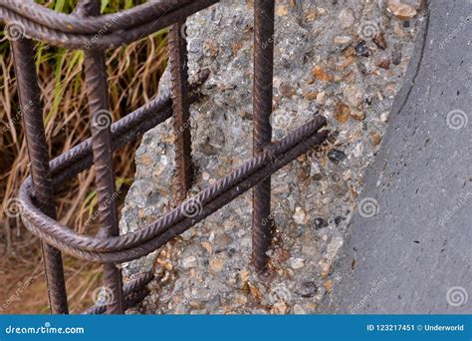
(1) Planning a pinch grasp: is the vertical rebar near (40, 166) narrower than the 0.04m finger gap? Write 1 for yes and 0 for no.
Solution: 1
